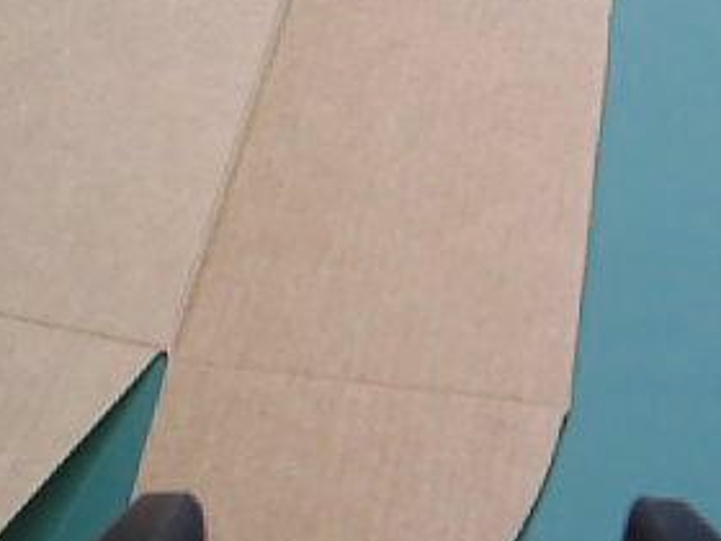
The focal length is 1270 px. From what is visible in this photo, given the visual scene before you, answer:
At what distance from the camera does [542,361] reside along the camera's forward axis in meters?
0.302

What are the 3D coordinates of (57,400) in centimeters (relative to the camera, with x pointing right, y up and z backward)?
(-6.9, -3.0, -29.3)

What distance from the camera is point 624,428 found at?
11.60 inches

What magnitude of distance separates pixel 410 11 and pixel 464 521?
163 millimetres

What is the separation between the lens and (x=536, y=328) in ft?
1.009

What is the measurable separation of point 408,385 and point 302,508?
0.130 feet

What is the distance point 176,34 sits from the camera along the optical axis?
0.361 metres

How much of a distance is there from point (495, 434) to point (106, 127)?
134 millimetres

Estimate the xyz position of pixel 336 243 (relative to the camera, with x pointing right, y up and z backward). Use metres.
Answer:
(-0.006, 0.007, -0.323)

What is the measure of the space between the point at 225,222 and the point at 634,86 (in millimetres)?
124

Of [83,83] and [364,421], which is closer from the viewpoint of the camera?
[364,421]

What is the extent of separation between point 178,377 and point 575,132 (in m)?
0.127

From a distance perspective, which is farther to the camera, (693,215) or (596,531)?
(693,215)

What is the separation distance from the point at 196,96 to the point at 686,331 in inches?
5.66

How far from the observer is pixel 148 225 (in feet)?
1.056

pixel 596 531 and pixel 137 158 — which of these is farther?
pixel 137 158

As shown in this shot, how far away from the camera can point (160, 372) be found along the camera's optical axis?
0.299 m

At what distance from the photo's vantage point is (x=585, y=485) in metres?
0.286

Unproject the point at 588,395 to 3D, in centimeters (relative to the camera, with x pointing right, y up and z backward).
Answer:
(5.4, -3.0, -30.0)

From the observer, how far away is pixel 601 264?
0.323 m

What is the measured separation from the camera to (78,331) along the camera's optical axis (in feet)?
0.996
